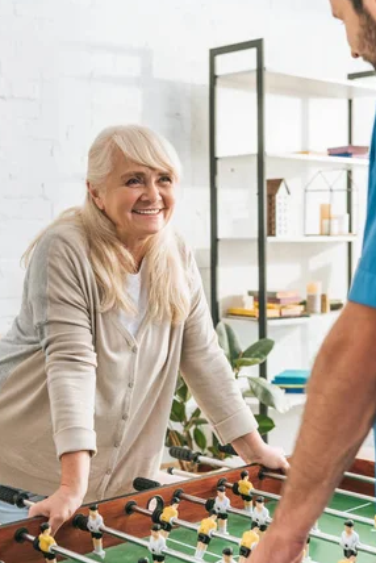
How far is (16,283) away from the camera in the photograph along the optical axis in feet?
13.0

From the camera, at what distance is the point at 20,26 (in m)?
3.96

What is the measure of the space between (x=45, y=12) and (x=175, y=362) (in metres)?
2.33

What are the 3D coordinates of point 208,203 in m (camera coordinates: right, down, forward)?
(0.11, -0.41, 4.87)

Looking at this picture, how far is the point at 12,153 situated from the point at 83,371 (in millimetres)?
2163

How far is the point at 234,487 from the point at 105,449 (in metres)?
0.33

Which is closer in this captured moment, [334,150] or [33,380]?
[33,380]

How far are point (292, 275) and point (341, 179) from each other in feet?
2.46

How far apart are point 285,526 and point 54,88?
3267mm

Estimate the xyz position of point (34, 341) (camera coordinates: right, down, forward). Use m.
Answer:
(-0.36, 0.14, 2.16)

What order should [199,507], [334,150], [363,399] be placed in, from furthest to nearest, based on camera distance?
[334,150] → [199,507] → [363,399]

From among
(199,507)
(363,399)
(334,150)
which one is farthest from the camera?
(334,150)

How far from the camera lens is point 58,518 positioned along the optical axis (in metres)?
1.69

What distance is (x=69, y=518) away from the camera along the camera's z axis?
5.66 ft

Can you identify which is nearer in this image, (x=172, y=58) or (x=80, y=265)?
(x=80, y=265)

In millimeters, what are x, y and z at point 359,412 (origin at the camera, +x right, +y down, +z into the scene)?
(200, 153, 1075)

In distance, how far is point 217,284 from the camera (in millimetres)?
4812

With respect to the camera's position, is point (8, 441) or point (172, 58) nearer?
point (8, 441)

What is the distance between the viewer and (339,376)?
1.06m

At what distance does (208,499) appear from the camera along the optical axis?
6.35 feet

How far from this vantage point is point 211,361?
91.7 inches

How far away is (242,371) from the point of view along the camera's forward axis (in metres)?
4.95

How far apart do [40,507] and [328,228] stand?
12.3 ft
